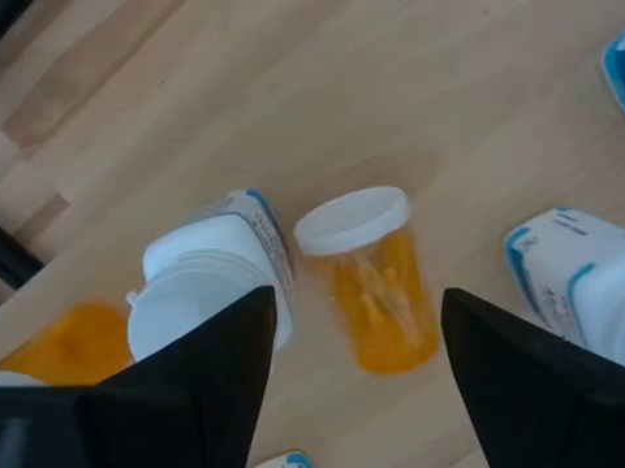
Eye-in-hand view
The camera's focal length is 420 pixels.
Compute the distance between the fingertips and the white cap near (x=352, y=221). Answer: Around 5.1 centimetres, I'd say.
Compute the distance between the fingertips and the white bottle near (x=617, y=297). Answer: Around 8.6 centimetres, I'd say.
